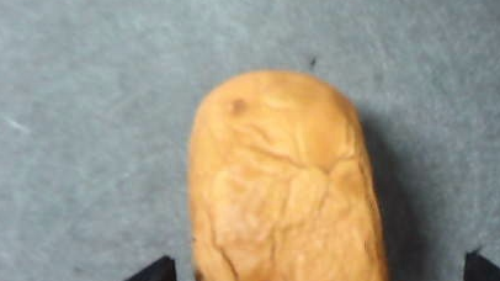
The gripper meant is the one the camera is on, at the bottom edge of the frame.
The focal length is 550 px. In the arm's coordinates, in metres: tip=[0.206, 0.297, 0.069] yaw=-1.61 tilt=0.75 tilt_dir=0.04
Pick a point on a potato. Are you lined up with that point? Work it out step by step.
Potato: pixel (291, 253)
Going straight down, the gripper lands at: (323, 273)
Gap right in the image ≈ -0.006 m
Gap up in the image ≈ 0.004 m
Image right, in the arm's axes = (cos(yaw), sin(yaw)) = (cos(-1.61), sin(-1.61)) = (-0.039, -0.999)
Image up, in the arm's axes = (-sin(yaw), cos(yaw)) = (0.999, -0.039)
Move = gap right × image right + gap up × image up = -0.006 × (-0.039, -0.999) + 0.004 × (0.999, -0.039) = (0.004, 0.006) m
Goal = tip + move = (0.206, 0.297) + (0.004, 0.006) = (0.210, 0.303) m
Distance to move = √(0.004² + 0.006²) = 0.007 m
Lined up (within 0.02 m)? 0.007 < 0.02, so yes
